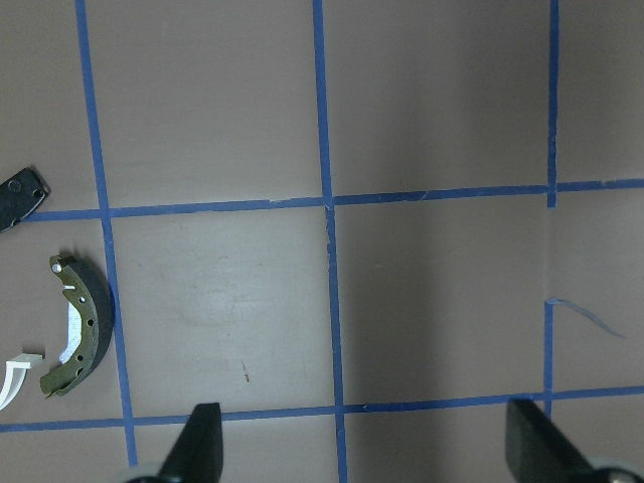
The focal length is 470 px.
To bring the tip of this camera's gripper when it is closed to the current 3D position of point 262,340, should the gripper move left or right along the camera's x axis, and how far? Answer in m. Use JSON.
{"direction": "left", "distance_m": 0.082}

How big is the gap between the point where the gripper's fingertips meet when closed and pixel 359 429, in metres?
0.405

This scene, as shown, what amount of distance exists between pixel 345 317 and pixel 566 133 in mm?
306

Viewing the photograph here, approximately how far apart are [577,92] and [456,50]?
0.444ft

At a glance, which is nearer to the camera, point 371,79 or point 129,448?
point 371,79

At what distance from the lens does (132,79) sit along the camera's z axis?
476mm

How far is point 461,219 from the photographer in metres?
0.503

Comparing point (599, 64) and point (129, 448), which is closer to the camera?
point (599, 64)

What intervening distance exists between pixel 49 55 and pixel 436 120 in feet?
1.313

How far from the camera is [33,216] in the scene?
493 mm

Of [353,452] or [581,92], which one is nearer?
[581,92]

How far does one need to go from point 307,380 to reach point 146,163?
11.54 inches

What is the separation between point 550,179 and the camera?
1.641 feet

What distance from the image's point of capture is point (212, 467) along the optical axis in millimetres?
134

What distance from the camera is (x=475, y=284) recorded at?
0.514m

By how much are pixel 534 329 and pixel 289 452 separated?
311mm

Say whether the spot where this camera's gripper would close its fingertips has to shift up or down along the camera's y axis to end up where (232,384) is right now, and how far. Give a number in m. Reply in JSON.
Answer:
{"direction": "down", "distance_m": 0.101}

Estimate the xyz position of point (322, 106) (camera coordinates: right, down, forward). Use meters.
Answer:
(-0.002, -0.142, 0.484)

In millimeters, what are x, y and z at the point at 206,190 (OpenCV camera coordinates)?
(-124, -56, 493)

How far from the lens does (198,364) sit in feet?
1.704

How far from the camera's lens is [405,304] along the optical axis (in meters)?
0.515

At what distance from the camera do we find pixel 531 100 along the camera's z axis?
1.601 ft

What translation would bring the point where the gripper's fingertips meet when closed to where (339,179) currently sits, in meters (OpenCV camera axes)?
(0.003, -0.125, 0.334)

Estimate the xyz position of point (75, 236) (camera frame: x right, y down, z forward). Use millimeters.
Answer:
(-265, -7, 497)

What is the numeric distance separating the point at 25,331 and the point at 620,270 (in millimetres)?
659
